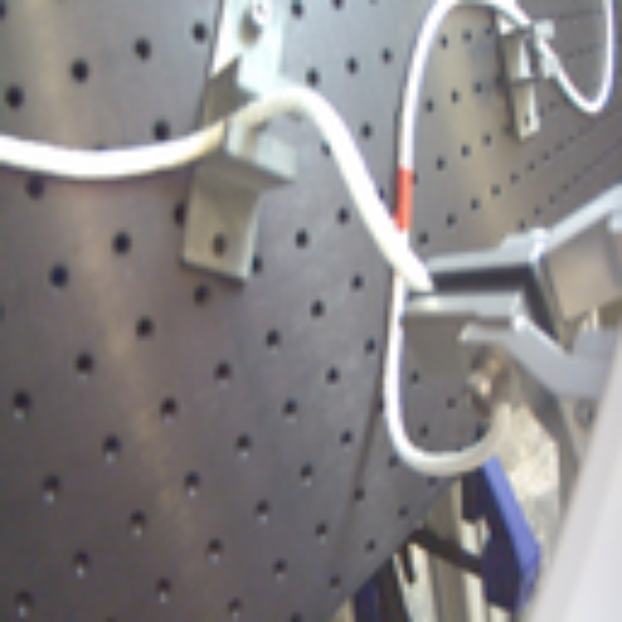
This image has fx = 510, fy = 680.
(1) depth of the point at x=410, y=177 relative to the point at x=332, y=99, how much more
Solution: ~3.4 centimeters.
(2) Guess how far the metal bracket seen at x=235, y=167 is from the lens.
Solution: ~17.9 centimeters.
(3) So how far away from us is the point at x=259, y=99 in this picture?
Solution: ~16.6 centimeters.
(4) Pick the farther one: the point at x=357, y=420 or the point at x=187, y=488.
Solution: The point at x=357, y=420.
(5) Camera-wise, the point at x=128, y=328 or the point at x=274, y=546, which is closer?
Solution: The point at x=128, y=328.
